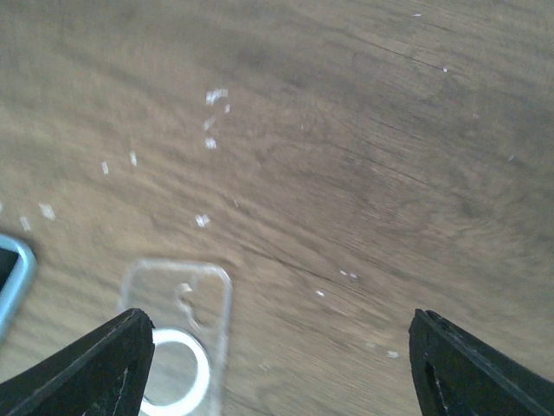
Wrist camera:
From the lens, the phone is about twenty-three centimetres away.
The lateral correction needed for the phone is to the left.
